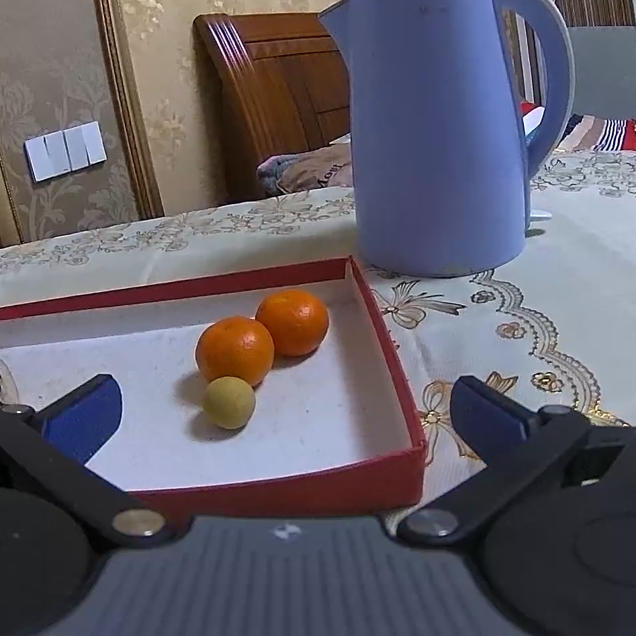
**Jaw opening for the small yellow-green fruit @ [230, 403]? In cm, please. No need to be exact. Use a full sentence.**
To grasp the small yellow-green fruit @ [230, 403], the gripper must open about 3cm.

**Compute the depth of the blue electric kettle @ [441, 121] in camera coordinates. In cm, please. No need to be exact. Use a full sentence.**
The blue electric kettle @ [441, 121] sits 35cm from the camera.

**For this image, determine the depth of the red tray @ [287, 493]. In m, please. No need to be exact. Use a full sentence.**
The distance from the camera to the red tray @ [287, 493] is 0.17m.

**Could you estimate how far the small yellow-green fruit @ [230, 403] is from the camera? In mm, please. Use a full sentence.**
From the viewpoint of this photo, the small yellow-green fruit @ [230, 403] is 237mm away.

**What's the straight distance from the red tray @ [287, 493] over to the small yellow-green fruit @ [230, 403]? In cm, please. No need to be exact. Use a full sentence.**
The distance separating the red tray @ [287, 493] and the small yellow-green fruit @ [230, 403] is roughly 7cm.

